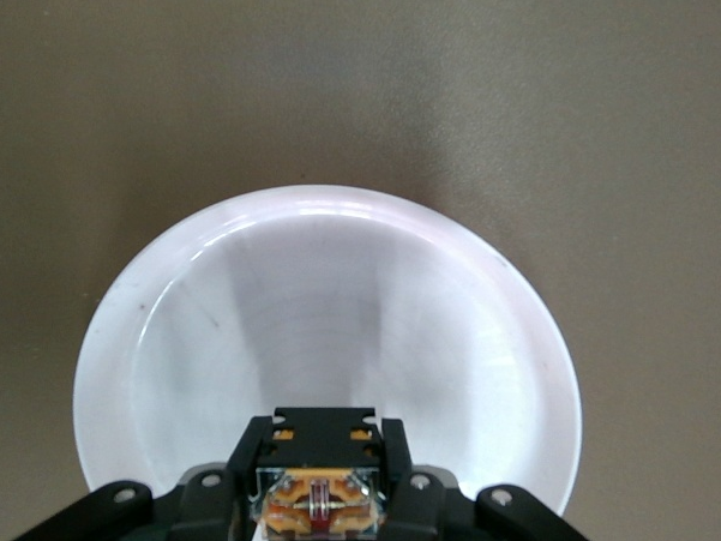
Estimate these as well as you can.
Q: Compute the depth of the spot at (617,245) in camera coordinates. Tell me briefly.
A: Looks like 16.8 cm.
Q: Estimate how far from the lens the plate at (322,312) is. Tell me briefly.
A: 17.2 cm.
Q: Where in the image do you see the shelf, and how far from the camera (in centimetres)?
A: I can't tell, because I don't see any shelf.
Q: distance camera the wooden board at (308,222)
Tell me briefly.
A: I can't see the wooden board here.
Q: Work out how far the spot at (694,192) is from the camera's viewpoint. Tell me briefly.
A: It's 16.3 cm away.
